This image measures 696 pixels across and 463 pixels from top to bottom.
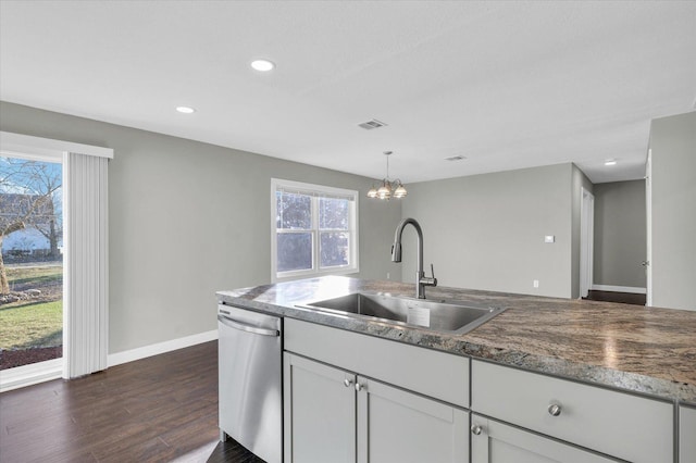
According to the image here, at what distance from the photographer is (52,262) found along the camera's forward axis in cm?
332

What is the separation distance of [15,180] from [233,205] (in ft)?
6.75

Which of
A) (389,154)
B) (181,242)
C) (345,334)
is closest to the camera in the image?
(345,334)

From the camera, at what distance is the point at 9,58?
7.18 feet

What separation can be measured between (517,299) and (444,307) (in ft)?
1.40

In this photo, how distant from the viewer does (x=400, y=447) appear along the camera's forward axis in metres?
1.33

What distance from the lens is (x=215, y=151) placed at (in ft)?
14.4

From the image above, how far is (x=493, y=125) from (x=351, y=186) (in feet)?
10.6

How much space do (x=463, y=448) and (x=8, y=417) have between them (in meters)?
3.18

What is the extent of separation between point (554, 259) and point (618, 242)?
3371 millimetres

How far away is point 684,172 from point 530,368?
3.44m

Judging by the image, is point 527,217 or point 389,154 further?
point 527,217

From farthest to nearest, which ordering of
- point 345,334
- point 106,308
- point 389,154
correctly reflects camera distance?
point 389,154 > point 106,308 > point 345,334

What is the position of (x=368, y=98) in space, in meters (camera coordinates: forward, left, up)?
(2.86, -0.16, 1.09)

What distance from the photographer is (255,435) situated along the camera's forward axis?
1.90m

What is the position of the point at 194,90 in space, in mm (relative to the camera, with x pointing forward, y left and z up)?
(2705, 1192, 1091)

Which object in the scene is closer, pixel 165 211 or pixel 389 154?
pixel 165 211

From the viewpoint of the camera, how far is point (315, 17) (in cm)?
181

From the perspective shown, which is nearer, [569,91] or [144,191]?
[569,91]

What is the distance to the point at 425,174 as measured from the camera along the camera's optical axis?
21.4 feet

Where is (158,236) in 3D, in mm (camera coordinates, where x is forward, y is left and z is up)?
(3828, 2080, -54)

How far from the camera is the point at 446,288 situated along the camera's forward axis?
2281mm

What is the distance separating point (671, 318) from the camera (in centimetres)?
146
